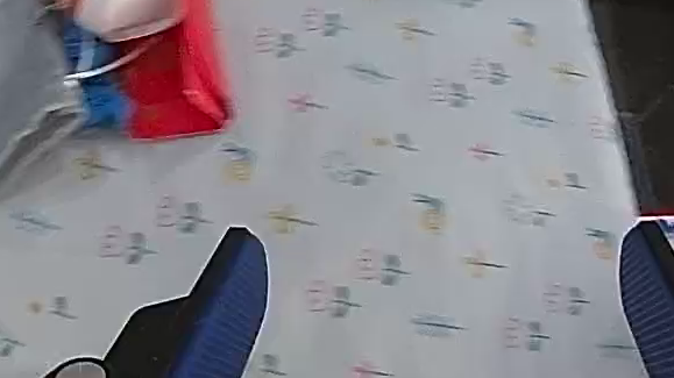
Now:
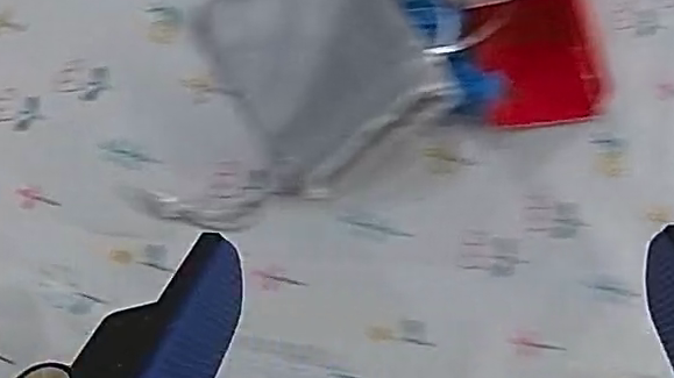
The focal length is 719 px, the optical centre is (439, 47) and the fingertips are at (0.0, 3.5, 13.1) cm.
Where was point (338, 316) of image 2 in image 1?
[4, 292]
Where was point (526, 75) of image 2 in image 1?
[162, 95]
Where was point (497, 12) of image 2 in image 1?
[140, 43]
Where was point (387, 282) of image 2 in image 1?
[41, 265]
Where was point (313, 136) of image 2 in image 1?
out of view
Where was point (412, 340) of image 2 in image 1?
[58, 313]
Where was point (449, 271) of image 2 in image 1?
[91, 258]
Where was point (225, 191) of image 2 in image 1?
out of view
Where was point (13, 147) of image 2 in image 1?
out of view
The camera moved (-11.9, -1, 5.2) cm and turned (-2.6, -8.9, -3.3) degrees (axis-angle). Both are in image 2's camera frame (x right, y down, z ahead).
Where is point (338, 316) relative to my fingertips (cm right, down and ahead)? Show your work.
In image 1: (4, 292)
Lens distortion: too large to triangulate
Depth ≈ 24.2 cm
Right of the camera ≈ -3.6 cm
Down from the camera ≈ 9.6 cm
From the fingertips = (right, down, depth) - fingertips = (-3.6, 9.6, 24.2) - (0.0, 3.5, 13.1) = (-3.6, 6.1, 11.1) cm
Between the fingers? no
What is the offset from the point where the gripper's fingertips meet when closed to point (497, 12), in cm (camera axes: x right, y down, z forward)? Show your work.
In image 1: (140, 43)
Lens distortion: too large to triangulate
Depth ≈ 29.9 cm
Right of the camera = (x - centre x) * depth / focal length = (497 - 439) * 29.9 / 719 = 2.4 cm
Down from the camera = (y - centre y) * depth / focal length = (12 - 47) * 29.9 / 719 = -1.5 cm
From the fingertips = (right, down, depth) - fingertips = (2.4, -1.5, 29.9) - (0.0, 3.5, 13.1) = (2.4, -5.0, 16.8) cm
Between the fingers? no
